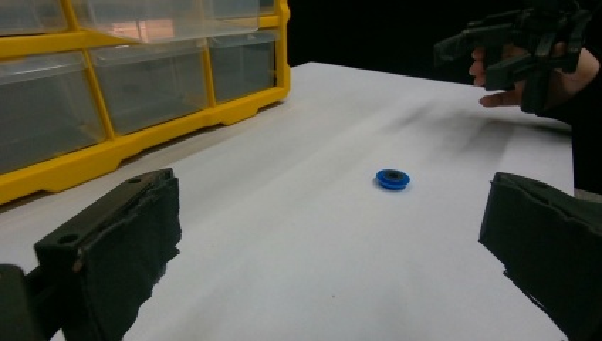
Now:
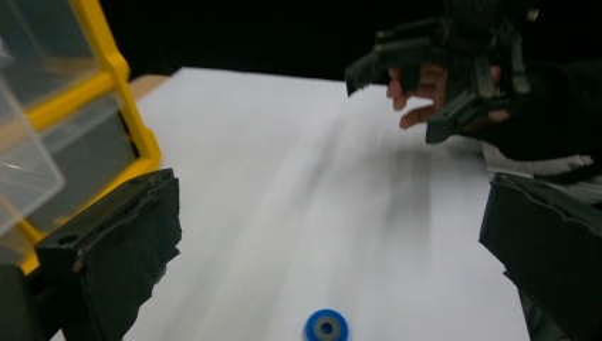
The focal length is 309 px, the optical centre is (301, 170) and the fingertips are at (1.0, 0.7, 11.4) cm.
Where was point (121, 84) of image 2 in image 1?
[283, 26]
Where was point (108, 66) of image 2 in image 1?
[279, 11]
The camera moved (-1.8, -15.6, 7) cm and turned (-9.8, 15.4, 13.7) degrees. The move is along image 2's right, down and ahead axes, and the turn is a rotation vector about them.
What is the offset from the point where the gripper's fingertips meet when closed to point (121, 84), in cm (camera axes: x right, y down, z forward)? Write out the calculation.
Match in image 1: (283, 26)
Lens distortion: small
With the camera's turn undone = (283, 26) rotated by (9.8, -15.4, -13.7) degrees = (142, -37)
Shift in y = -37 − 84 = -121 px
Pixels from centre = -37 − 170 = -207 px
Depth = (focal length × move down − pixels from centre × move ahead) ÷ shift = (309 × (-15.6) − (-207) × 7) ÷ (-121) = (-4820.4 − (-1449)) ÷ (-121) = -3371.4 ÷ (-121) = 27.9 cm
Right of the camera ≈ -16.4 cm
Down from the camera ≈ -7.9 cm
From the fingertips = (right, down, depth) − fingertips = (-16.4, -7.9, 27.9) − (1.0, 0.7, 11.4) = (-17.4, -8.6, 16.5) cm
Between the fingers? no
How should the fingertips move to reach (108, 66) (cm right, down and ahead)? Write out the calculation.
Match in image 1: (279, 11)
Lens distortion: small
With the camera's turn undone = (279, 11) rotated by (9.8, -15.4, -13.7) degrees = (131, -57)
Shift in y = -57 − 66 = -123 px
Pixels from centre = -57 − 170 = -227 px
Depth = (focal length × move down − pixels from centre × move ahead) ÷ shift = (309 × (-15.6) − (-227) × 7) ÷ (-123) = (-4820.4 − (-1589)) ÷ (-123) = -3231.4 ÷ (-123) = 26.3 cm
Right of the camera ≈ -16.5 cm
Down from the camera ≈ -9.0 cm
From the fingertips = (right, down, depth) − fingertips = (-16.5, -9.0, 26.3) − (1.0, 0.7, 11.4) = (-17.5, -9.7, 14.9) cm
Between the fingers? no
